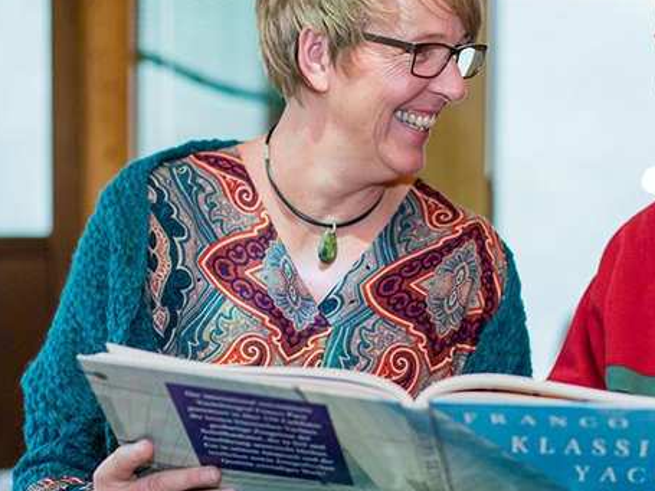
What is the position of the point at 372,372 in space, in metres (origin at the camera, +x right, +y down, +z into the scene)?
(0.05, 0.14, 1.61)

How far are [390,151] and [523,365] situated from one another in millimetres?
302

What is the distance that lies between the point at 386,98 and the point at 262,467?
578 millimetres

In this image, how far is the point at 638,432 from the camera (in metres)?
1.02

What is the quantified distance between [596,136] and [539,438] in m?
5.74

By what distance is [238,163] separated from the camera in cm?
170

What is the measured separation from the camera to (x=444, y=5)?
1.65 meters

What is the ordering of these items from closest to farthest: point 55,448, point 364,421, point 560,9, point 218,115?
1. point 364,421
2. point 55,448
3. point 218,115
4. point 560,9

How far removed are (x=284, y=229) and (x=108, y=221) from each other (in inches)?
7.7

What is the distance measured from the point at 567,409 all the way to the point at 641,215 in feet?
2.11

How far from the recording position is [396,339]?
1625 millimetres

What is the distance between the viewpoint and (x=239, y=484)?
4.10 ft

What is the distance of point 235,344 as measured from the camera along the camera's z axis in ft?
5.18

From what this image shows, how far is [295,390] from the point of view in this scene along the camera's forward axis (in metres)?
1.10

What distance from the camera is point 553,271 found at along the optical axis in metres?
6.63

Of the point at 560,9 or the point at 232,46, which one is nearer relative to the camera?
the point at 232,46

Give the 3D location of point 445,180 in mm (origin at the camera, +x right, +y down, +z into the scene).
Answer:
(531, -292, 6602)

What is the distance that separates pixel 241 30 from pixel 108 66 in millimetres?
1357

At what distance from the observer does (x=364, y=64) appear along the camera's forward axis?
166cm

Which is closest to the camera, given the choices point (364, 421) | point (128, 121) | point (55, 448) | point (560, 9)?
point (364, 421)

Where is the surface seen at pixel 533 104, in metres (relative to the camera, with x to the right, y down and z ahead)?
(0.94, -0.65, 6.71)

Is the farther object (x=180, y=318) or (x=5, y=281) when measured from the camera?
(x=5, y=281)

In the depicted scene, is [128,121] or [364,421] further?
[128,121]
